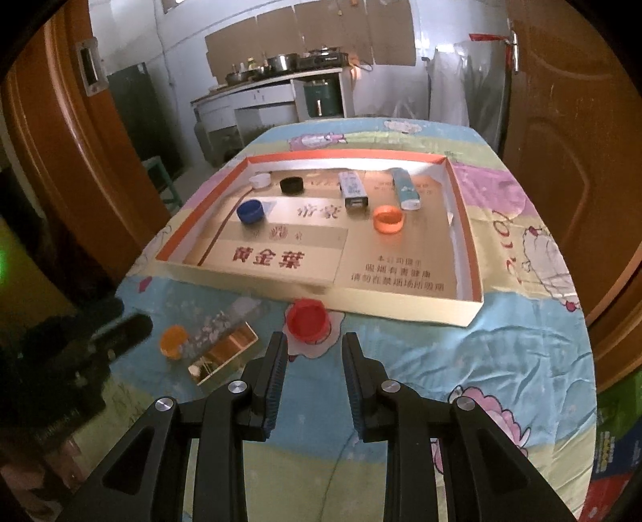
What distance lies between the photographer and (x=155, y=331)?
20.1cm

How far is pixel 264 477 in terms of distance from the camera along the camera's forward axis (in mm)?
114

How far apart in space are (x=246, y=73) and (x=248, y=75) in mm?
24

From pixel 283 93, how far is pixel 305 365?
174.2cm

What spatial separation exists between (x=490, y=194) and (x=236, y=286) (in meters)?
0.324

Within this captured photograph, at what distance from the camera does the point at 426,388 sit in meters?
0.137

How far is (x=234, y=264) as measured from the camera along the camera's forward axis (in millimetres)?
239

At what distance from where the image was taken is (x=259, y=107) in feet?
5.386

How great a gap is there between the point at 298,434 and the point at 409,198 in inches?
9.26

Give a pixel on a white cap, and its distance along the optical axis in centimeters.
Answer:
[259, 180], 31.9 centimeters

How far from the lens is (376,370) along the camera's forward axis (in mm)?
87

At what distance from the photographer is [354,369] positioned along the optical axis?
88mm

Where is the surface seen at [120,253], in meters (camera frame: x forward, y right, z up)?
(0.267, -0.275, 0.031)

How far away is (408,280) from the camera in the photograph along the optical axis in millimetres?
192

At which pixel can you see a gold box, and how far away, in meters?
[223,353], 0.162 meters

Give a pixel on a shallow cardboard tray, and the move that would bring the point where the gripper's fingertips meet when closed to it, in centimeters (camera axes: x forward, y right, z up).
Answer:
(468, 309), offset (1.2, 9.9, 1.3)

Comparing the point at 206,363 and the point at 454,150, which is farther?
the point at 454,150

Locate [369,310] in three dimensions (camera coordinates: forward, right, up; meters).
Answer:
(0.172, 0.038, -0.025)

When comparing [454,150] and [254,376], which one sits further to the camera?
[454,150]

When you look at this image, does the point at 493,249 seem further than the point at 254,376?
Yes

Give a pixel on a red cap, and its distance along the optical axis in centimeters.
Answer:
(308, 316), 17.8 centimeters

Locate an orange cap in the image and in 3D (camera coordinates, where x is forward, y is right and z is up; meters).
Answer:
(388, 219), at (0.226, 0.069, 0.053)

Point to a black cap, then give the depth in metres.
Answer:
(292,185), 0.290 metres
